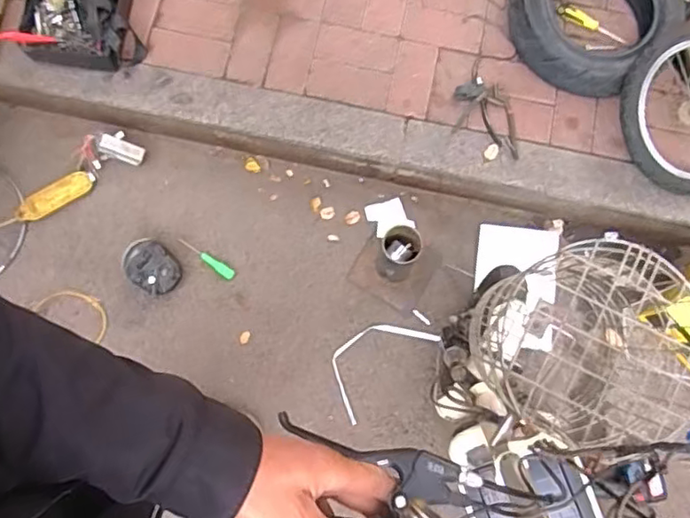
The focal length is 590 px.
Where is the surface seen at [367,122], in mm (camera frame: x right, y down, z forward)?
(53, -322, 1402)

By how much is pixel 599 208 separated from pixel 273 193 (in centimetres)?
78.8

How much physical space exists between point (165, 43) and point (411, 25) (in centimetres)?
60.1

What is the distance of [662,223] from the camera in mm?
1390

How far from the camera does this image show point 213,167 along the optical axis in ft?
4.931

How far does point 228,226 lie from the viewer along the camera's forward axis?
4.825 feet

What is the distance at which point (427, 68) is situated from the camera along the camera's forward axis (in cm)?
143.3

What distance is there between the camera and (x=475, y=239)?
58.56 inches

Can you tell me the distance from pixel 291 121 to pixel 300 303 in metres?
0.434

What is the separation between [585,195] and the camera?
4.525 feet

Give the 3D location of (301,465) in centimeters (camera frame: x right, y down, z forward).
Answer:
(-2.9, 13.7, 39.4)

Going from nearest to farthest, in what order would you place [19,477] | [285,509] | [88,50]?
1. [19,477]
2. [285,509]
3. [88,50]

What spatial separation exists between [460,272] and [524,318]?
0.508 m

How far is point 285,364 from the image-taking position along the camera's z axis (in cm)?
140.6

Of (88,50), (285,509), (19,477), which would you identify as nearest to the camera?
(19,477)

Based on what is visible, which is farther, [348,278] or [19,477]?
[348,278]

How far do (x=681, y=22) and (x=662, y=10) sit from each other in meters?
0.051

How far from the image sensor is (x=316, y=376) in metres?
1.398

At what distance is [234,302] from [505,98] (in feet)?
2.650

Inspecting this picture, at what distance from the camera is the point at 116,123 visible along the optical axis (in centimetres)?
147.1

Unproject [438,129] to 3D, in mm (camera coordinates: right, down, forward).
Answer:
(221, -305, 1404)

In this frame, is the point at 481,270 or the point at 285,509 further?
the point at 481,270

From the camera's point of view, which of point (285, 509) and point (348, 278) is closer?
point (285, 509)
